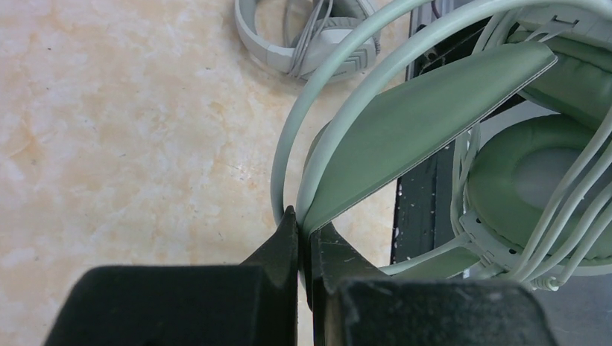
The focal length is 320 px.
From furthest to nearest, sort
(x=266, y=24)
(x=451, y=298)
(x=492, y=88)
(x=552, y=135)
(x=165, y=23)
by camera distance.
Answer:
(x=266, y=24) → (x=165, y=23) → (x=552, y=135) → (x=492, y=88) → (x=451, y=298)

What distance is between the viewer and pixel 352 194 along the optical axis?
11.3 cm

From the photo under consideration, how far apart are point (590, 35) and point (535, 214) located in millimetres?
82

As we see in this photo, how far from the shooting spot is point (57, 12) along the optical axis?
38.9 centimetres

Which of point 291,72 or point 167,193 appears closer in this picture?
point 167,193

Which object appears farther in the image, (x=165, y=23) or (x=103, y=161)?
(x=165, y=23)

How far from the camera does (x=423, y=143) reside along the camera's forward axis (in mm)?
111

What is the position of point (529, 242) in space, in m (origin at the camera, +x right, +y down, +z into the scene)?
(0.109, 0.034, 0.155)

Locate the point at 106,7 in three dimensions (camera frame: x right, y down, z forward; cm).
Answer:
(-25.7, -21.3, 41.0)

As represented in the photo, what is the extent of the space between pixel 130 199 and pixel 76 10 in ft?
0.83

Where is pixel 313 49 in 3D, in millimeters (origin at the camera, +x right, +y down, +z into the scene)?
(9, -155, 401)

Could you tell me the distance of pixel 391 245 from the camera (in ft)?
1.48

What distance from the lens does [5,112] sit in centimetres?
34.4

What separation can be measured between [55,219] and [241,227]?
0.627 feet

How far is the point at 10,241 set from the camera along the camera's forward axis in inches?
12.45

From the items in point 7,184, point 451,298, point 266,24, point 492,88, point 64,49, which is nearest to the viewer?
point 451,298

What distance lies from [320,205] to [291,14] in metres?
0.47

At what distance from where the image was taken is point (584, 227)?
147 millimetres

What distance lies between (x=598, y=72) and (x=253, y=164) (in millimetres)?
348

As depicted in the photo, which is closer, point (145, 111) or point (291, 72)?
point (145, 111)

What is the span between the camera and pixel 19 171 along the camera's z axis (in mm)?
334

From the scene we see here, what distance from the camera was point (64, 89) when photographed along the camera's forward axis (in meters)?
0.37

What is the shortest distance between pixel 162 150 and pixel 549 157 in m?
0.37
